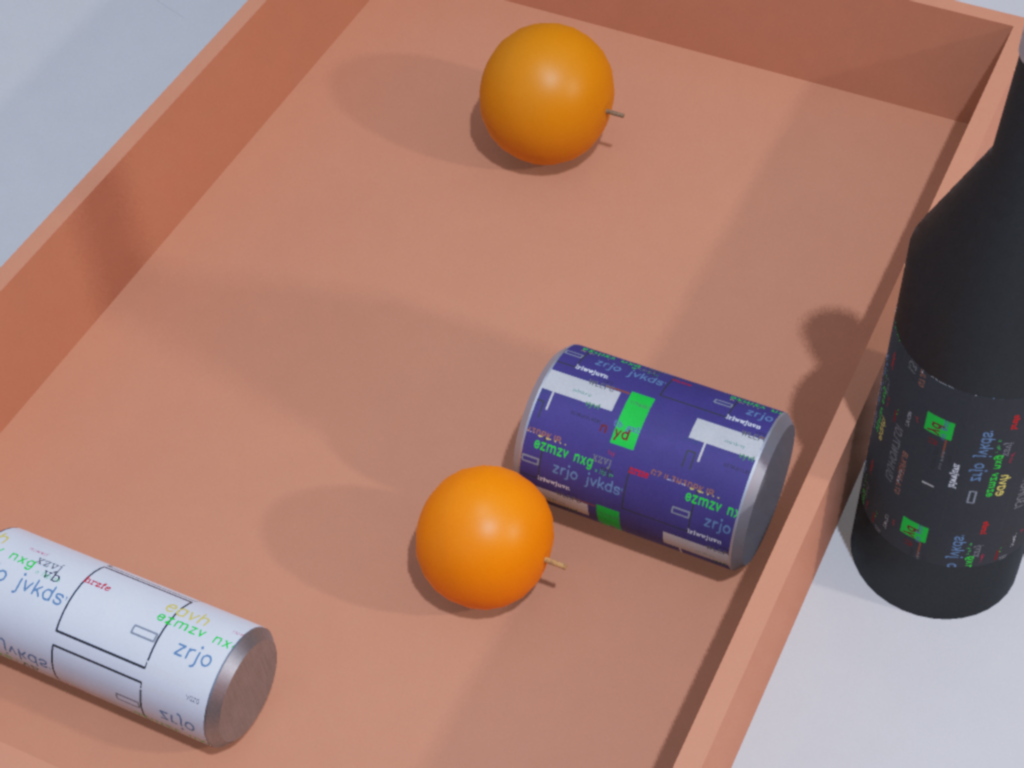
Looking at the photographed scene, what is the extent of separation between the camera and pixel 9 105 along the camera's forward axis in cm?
103.1

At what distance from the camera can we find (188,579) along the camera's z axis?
80.0cm

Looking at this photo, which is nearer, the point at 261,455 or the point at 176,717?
the point at 176,717

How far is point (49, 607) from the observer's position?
731mm

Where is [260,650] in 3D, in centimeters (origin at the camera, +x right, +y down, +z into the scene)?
(-10.4, 11.1, 72.7)

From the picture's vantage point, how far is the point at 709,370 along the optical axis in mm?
875

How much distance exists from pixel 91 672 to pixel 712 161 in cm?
45.3

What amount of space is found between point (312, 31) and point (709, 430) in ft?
1.343

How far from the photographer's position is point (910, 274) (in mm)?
663

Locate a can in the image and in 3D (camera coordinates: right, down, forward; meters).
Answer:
(132, 640), at (-0.156, 0.105, 0.718)

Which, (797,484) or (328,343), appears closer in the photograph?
(797,484)

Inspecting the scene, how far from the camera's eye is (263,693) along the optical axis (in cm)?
74.5

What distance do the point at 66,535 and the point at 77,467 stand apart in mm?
41

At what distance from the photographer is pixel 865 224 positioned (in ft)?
3.086

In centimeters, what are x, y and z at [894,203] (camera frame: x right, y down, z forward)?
(20.8, -9.8, 95.1)

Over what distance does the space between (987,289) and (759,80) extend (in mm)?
414

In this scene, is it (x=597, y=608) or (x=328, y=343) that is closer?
(x=597, y=608)

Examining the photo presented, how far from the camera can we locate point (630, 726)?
743mm
